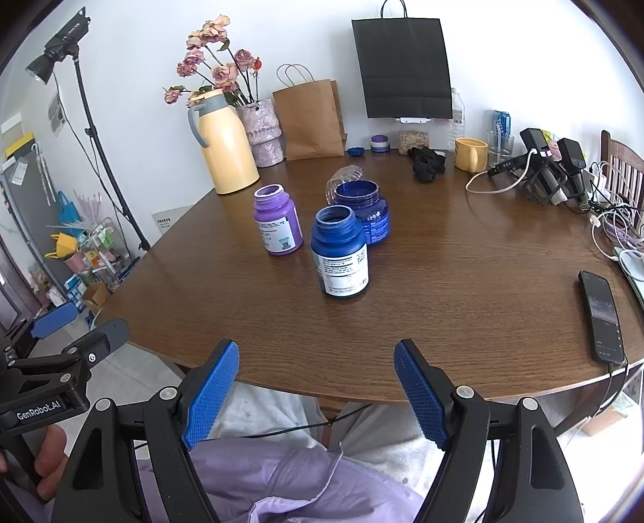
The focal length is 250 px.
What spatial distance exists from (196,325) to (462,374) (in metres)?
0.328

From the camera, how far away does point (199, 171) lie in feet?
3.294

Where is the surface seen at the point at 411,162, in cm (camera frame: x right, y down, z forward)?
(25.5, -28.4, 64.4)

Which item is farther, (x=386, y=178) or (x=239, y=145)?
(x=239, y=145)

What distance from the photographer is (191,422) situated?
58 millimetres

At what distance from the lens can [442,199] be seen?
1.492 ft

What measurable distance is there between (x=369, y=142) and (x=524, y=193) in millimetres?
528

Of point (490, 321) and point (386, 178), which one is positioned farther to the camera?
point (386, 178)

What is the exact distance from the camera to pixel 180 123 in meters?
0.856

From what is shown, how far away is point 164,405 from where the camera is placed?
5.8 centimetres

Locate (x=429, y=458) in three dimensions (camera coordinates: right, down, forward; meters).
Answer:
(0.144, 0.255, 0.231)

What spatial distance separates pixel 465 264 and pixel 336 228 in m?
0.197

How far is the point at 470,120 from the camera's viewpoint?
2.066 ft

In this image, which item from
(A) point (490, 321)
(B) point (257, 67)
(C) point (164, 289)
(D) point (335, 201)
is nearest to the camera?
(A) point (490, 321)

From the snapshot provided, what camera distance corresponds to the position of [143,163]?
1020 mm

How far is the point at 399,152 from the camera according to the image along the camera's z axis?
27.68 inches

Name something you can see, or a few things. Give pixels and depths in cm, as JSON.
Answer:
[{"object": "wide dark-blue jar", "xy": [364, 212], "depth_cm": 33.3}, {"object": "tall blue bottle", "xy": [341, 253], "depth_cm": 25.9}, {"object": "yellow thermos jug", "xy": [225, 145], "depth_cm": 59.9}, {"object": "purple bottle", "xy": [278, 220], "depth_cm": 35.3}]

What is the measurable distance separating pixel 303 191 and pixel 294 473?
548 mm
